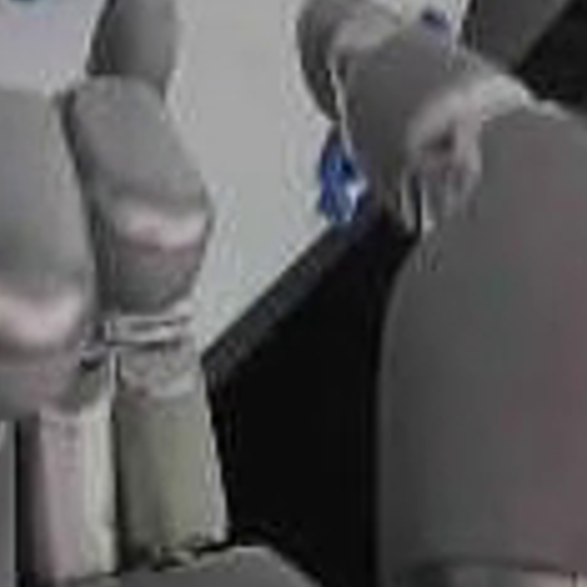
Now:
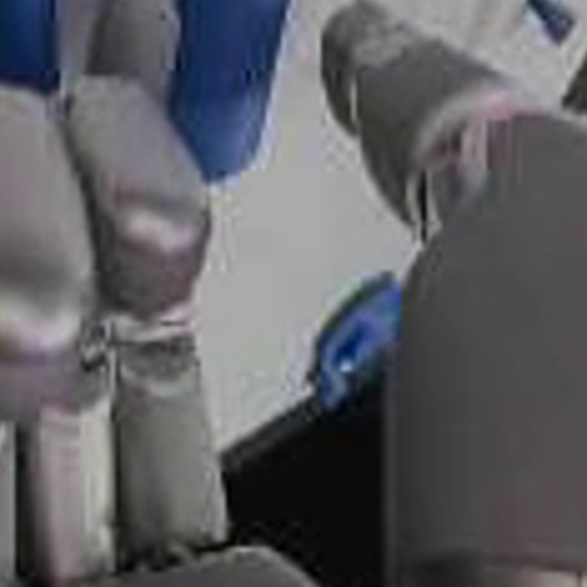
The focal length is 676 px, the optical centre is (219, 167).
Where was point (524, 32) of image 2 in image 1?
out of view
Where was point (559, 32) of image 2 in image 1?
out of view
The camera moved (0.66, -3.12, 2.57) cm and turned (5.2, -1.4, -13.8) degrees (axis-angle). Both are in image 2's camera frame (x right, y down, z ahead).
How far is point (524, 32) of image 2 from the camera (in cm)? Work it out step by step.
Same point in image 1: out of view, so can't triangulate
Depth ≈ 27.8 cm
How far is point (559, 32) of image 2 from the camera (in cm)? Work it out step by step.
Same point in image 1: out of view, so can't triangulate
Depth ≈ 24.6 cm
